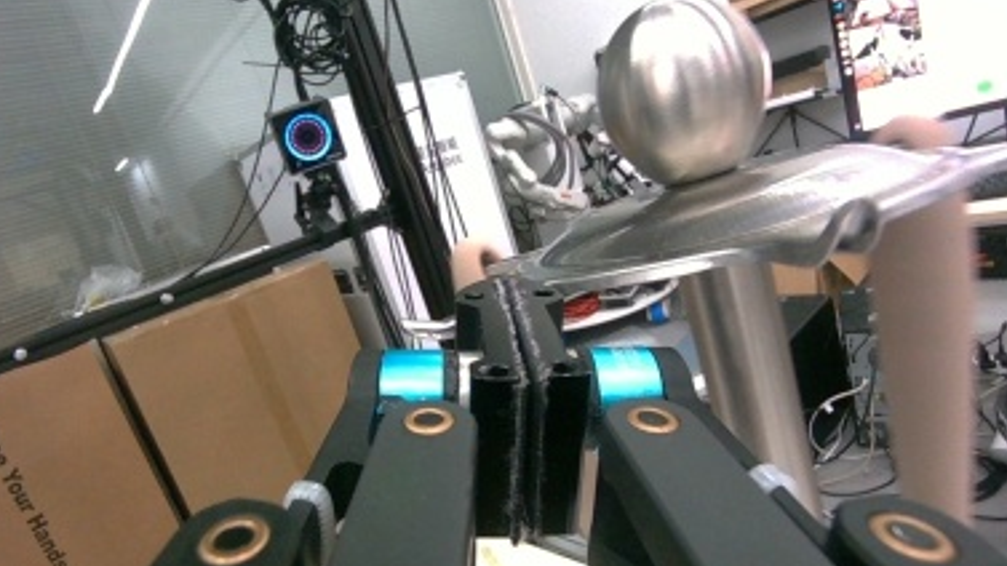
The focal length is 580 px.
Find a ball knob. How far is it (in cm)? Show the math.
Position in the image: (682, 86)
Endpoints: (596, 90), (770, 90)
Span in the image = 770 - 596 = 174 px
Physical span ≈ 3.2 cm
Depth = focal length · physical span / span in the image = 580 · 3.2 / 174 = 10.7 cm
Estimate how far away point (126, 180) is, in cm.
246.7
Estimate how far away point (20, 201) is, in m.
2.252
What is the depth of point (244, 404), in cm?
186.3
